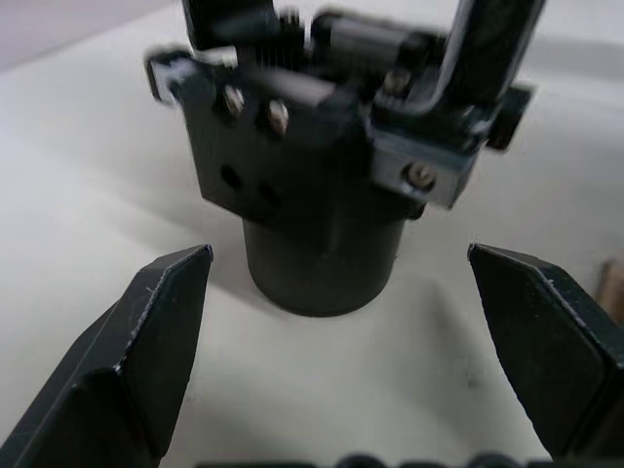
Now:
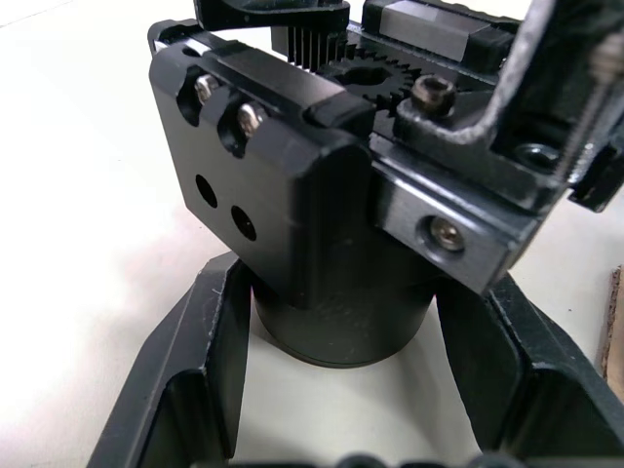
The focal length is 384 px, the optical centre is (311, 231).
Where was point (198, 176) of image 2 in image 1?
on the gripper
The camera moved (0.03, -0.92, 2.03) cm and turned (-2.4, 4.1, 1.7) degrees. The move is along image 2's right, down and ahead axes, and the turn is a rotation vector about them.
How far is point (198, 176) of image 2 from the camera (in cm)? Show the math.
Match in image 1: it moves with the camera, so can't triangulate
Estimated depth ≈ 6.7 cm
